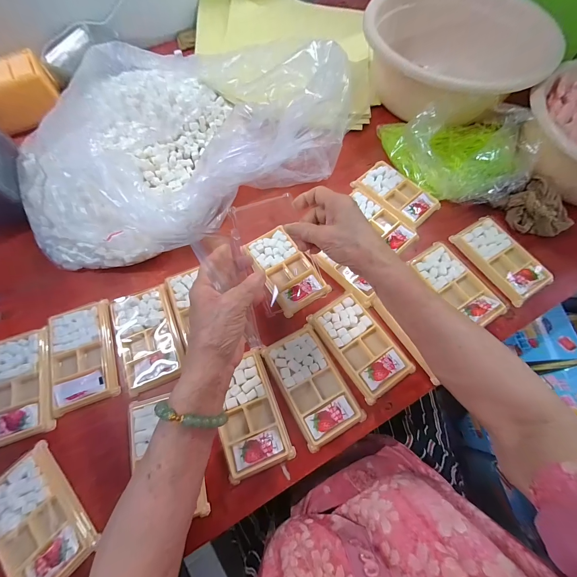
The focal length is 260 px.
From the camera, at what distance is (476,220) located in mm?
436

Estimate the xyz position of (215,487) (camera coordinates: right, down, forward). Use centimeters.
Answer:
(-8.5, 23.3, 30.7)

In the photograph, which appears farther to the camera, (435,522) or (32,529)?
(32,529)

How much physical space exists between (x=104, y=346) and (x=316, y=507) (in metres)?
0.355

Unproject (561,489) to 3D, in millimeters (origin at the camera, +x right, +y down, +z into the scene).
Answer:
(204, 150, 197)

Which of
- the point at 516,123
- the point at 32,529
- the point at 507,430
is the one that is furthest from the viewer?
the point at 516,123

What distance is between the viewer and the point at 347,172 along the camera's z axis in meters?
0.491

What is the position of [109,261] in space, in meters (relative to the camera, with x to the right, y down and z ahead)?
(-0.263, -0.040, 0.385)

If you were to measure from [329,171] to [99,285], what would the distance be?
0.419m

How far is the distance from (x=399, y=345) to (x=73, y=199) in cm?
49.4

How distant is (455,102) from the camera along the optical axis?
0.451m

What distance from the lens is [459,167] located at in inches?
17.25

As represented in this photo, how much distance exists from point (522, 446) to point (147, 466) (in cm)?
32.7

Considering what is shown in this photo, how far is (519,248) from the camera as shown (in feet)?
1.346

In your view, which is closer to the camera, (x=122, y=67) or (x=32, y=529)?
(x=32, y=529)

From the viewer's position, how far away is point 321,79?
41.8 cm

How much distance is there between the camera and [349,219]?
271 millimetres

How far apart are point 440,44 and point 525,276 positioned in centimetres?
52.0

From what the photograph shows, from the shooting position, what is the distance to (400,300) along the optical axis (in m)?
0.266

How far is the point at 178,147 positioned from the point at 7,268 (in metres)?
0.338

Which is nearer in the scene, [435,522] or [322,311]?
[435,522]

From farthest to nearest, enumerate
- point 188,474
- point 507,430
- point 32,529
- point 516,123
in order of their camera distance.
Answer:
point 516,123 → point 32,529 → point 507,430 → point 188,474

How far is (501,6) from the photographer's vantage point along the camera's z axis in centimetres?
46.2
